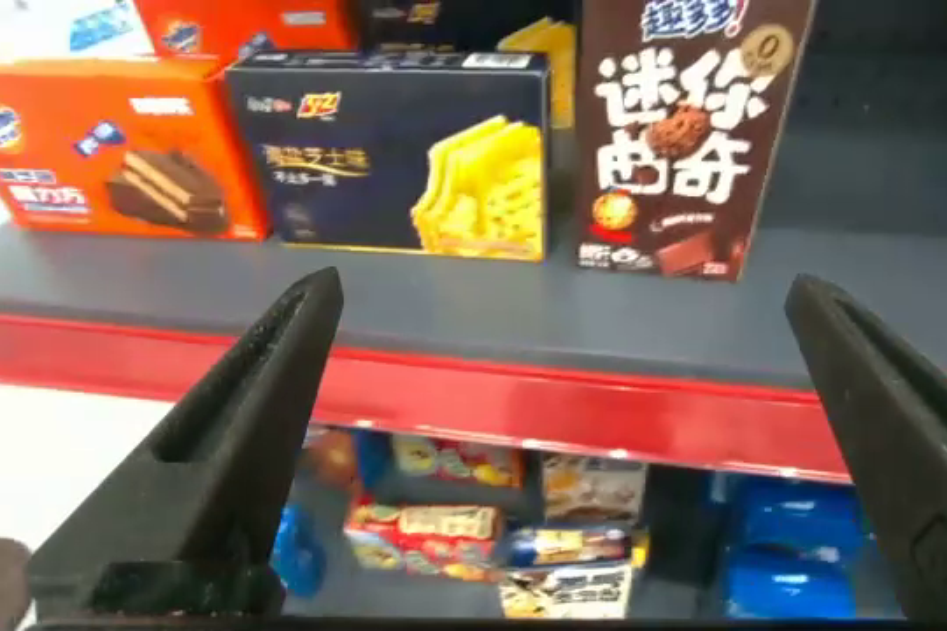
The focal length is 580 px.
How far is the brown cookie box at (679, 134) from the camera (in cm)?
25.6
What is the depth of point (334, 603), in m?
0.57
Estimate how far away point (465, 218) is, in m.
0.31
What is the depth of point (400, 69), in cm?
26.5
